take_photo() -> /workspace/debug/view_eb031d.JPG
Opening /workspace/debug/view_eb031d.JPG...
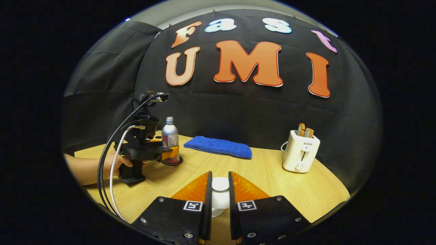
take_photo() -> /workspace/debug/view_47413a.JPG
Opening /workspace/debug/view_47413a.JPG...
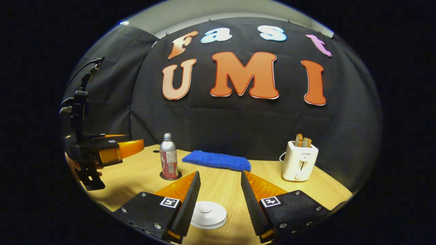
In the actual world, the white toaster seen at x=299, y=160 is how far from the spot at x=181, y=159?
59.9 cm
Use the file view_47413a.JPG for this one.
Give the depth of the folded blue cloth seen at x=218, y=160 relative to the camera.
56.3 cm
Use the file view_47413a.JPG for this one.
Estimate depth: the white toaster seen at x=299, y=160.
31.2 cm
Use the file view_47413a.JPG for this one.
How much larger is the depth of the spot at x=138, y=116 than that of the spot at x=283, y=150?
29.0 cm
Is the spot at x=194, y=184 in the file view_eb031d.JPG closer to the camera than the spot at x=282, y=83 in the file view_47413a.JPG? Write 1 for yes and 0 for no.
1
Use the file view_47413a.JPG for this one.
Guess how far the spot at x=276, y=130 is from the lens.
54.5 cm
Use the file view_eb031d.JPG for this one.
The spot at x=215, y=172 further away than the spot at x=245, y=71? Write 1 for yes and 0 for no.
0
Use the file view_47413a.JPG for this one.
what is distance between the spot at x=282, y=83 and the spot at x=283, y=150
43.5 cm
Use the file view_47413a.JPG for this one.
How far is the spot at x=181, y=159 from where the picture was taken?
58.7 cm
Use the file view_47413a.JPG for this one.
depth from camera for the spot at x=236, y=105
59.8 cm
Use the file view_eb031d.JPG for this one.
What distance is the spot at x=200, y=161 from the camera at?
45.7 cm
